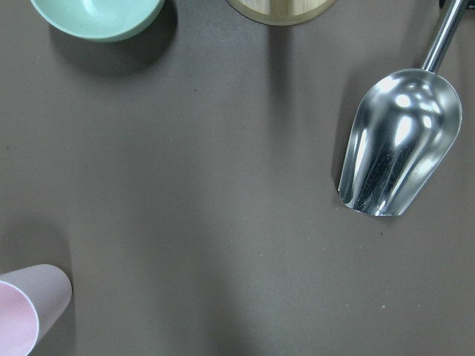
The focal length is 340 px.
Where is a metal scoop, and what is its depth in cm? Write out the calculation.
Pixel: (397, 145)
Edge pixels: (377, 82), (456, 136)
Size in pixels = sqrt((456 - 377)^2 + (136 - 82)^2) = 96 px
Actual size: about 9.0 cm
Distance = focal length * actual size / size in pixels = 340 * 9.0 / 96 = 31.9 cm
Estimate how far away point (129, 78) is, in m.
0.36
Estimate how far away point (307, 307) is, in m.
0.37
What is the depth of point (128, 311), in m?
0.37
